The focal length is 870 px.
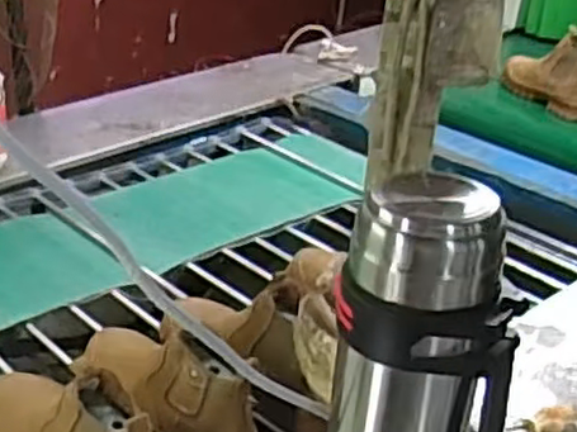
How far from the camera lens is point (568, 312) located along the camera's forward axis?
1232 mm

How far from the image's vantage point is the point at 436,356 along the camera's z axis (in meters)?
0.60

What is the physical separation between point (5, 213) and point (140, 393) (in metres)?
0.64

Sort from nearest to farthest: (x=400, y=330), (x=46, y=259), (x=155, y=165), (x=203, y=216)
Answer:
(x=400, y=330) < (x=46, y=259) < (x=203, y=216) < (x=155, y=165)

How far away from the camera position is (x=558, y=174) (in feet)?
5.28

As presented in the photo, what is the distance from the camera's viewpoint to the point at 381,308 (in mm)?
609

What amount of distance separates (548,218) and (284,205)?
483mm

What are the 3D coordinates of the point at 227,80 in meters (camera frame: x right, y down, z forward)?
(-0.135, -0.295, 1.945)

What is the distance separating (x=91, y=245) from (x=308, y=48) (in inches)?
39.88

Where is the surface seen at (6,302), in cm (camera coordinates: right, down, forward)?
(-40.0, 12.1, 120.2)

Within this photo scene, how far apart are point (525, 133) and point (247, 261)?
2.734ft

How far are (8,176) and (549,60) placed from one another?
1.19 m

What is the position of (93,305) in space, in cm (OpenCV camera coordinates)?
(-28.4, 13.0, 123.9)

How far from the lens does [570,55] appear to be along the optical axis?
6.350 ft

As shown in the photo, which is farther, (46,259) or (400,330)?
(46,259)

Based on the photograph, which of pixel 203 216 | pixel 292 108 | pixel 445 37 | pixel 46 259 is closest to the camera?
pixel 445 37

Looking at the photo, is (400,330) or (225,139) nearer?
(400,330)

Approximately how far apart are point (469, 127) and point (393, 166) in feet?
4.34

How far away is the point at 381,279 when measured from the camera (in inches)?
23.57

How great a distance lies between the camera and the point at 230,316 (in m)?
1.08

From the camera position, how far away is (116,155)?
1.65m

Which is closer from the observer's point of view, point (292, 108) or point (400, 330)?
point (400, 330)

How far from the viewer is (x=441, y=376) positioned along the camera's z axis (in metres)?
0.62
